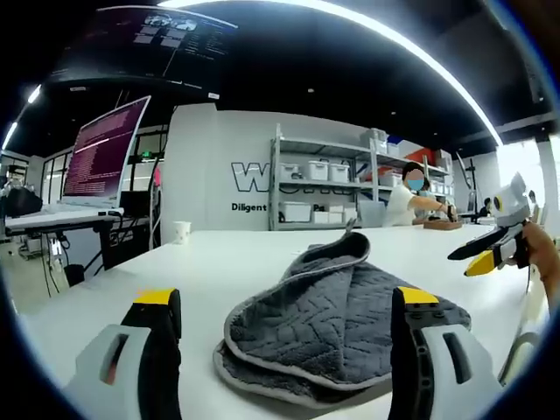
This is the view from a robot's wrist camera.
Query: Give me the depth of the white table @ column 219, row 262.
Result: 0.43 m
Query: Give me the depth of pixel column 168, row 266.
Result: 0.35 m
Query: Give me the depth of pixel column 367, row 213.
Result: 1.79 m
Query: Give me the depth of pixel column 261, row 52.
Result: 1.63 m
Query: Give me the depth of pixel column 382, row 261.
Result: 0.43 m
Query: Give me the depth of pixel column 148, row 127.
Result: 2.66 m
